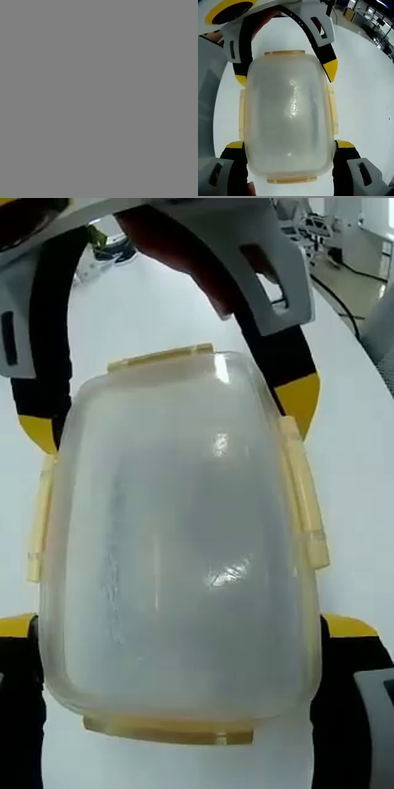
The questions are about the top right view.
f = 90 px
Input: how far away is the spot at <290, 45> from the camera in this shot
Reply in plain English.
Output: From the lens, the spot at <290, 45> is about 21.5 cm away.
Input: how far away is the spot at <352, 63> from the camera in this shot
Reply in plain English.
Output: From the lens, the spot at <352, 63> is about 22.1 cm away.
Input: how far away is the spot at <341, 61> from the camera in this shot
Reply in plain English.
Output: From the lens, the spot at <341, 61> is about 21.5 cm away.
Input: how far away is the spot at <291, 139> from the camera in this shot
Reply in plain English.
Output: From the lens, the spot at <291, 139> is about 9.0 cm away.
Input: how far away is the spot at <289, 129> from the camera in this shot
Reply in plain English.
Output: From the lens, the spot at <289, 129> is about 9.3 cm away.
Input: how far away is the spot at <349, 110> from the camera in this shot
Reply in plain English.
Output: From the lens, the spot at <349, 110> is about 17.4 cm away.
